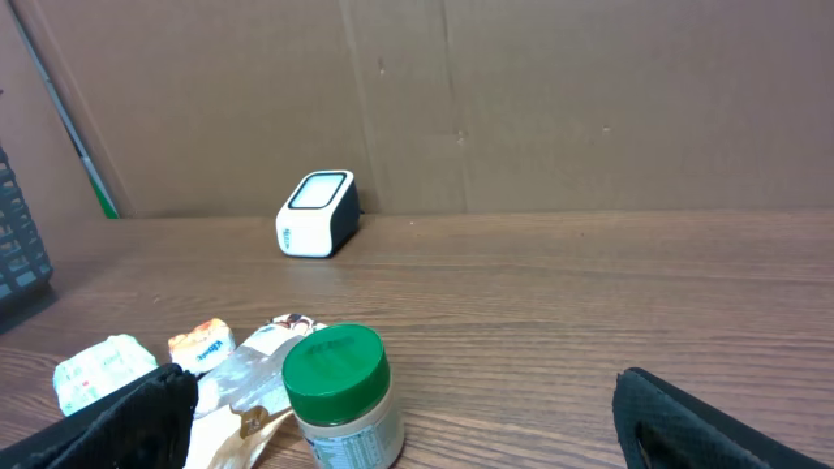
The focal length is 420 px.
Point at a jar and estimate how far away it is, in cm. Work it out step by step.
Pixel: (336, 371)
Edge pixels: (295, 412), (393, 388)
Size in the image = sqrt((393 - 295)**2 + (412 - 388)**2) = 101 px
Actual size ~ 6.0 cm
Depth = focal length * actual size / size in the image = 420 * 6.0 / 101 = 25.0 cm
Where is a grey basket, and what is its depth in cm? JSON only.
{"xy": [24, 261], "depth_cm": 54.5}
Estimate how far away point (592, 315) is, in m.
0.389
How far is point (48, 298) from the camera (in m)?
0.600
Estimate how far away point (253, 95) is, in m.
0.693
